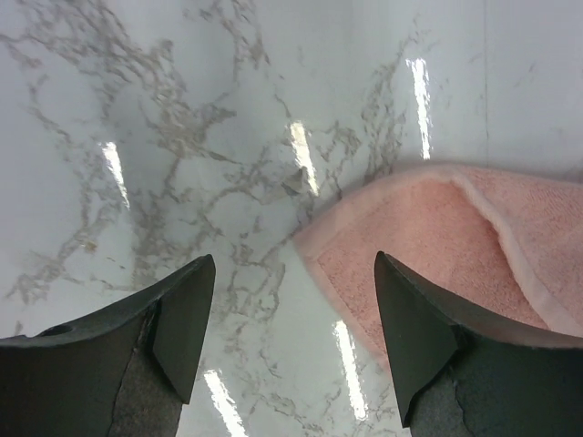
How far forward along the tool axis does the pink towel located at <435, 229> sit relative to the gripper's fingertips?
About 0.04m

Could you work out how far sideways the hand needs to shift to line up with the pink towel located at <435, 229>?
0.08m right

